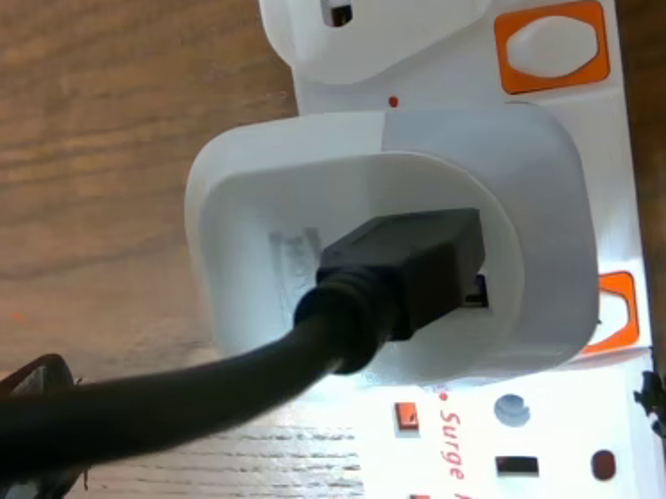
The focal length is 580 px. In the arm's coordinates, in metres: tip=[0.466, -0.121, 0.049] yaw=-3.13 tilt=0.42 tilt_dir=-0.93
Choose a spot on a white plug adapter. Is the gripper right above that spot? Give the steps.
White plug adapter: pixel (394, 174)
Going straight down, the gripper lands at: (406, 285)
Gap right in the picture ≈ 0.007 m (as if seen from straight overhead; perspective puts the point's pixel left of the landing spot)
Gap up in the picture ≈ 0.036 m
Picture right, in the arm's axes = (cos(yaw), sin(yaw)) = (cos(-3.13), sin(-3.13)) = (-1.000, -0.012)
Picture up, in the arm's axes = (-sin(yaw), cos(yaw)) = (0.012, -1.000)
Move = gap right * picture right + gap up * picture up = 0.007 * (-1.000, -0.012) + 0.036 * (0.012, -1.000) = (-0.007, -0.036) m
New position = tip + move = (0.466, -0.121) + (-0.007, -0.036) = (0.459, -0.157) m
Length of the move = sqrt((-0.007)^2 + (-0.036)^2) = 0.037 m
Lined up (within 0.02 m)? 0.037 >= 0.02, so no
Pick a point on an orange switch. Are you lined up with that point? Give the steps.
Orange switch: pixel (552, 49)
Going straight down, the gripper lands at: (406, 285)
Gap right in the picture ≈ 0.032 m
Gap up in the picture ≈ 0.058 m
Picture right, in the arm's axes = (cos(yaw), sin(yaw)) = (cos(-3.13), sin(-3.13)) = (-1.000, -0.012)
Picture up, in the arm's axes = (-sin(yaw), cos(yaw)) = (0.012, -1.000)
Move = gap right * picture right + gap up * picture up = 0.032 * (-1.000, -0.012) + 0.058 * (0.012, -1.000) = (-0.031, -0.058) m
New position = tip + move = (0.466, -0.121) + (-0.031, -0.058) = (0.435, -0.179) m
Length of the move = sqrt((-0.031)^2 + (-0.058)^2) = 0.066 m
Lined up (within 0.02 m)? 0.066 >= 0.02, so no
